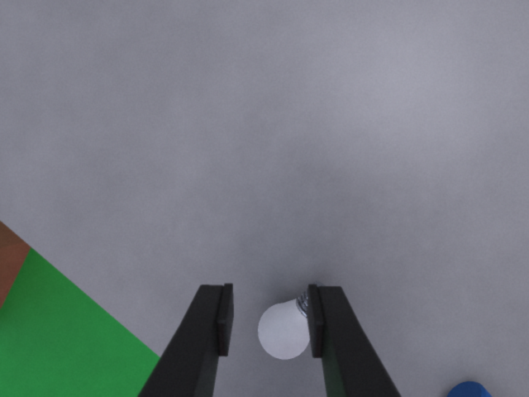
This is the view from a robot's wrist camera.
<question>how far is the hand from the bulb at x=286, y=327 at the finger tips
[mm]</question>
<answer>60 millimetres</answer>
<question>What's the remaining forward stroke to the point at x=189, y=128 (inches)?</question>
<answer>3.6 inches</answer>
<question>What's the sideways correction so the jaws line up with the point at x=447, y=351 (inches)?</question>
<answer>2.9 inches to the right</answer>
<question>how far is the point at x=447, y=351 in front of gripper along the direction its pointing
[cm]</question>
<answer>4.2 centimetres</answer>
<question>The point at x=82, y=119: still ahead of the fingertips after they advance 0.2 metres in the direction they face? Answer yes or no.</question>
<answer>no</answer>
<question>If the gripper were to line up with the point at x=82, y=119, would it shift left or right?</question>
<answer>left</answer>
